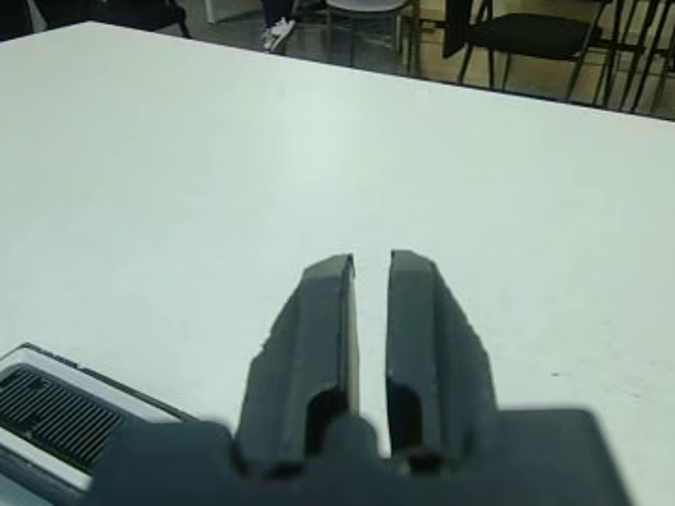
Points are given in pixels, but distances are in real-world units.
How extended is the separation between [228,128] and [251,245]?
214 millimetres

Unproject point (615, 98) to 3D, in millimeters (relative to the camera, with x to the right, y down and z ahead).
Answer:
(1247, -690, 2482)

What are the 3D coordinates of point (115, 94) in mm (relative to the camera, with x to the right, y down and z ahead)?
(-245, -174, 647)

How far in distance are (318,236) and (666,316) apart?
225 millimetres

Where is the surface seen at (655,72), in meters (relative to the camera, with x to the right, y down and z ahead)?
(1.356, -0.770, 2.360)

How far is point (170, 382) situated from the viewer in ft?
0.919

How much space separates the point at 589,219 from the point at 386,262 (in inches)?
6.35

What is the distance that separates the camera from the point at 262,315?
0.322 m

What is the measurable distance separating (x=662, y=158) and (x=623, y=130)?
6.6 centimetres

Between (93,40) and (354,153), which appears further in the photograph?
(93,40)

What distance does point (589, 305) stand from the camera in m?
0.320

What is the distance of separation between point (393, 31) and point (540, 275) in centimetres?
296.2

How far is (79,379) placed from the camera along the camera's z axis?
0.253 metres

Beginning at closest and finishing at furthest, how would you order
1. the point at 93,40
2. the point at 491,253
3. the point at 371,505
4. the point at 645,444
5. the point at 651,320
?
the point at 371,505 → the point at 645,444 → the point at 651,320 → the point at 491,253 → the point at 93,40

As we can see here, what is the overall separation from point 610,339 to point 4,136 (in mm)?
550

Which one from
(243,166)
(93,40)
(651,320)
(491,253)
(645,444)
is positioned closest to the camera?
(645,444)

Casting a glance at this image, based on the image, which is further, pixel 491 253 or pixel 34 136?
pixel 34 136

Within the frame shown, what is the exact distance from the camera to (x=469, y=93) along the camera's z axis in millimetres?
642

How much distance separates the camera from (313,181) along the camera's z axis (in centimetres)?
46.2

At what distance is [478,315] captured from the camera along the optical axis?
0.316m

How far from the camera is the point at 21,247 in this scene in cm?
38.9

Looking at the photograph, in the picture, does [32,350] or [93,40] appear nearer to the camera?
[32,350]

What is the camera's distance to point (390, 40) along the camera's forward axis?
3.071m
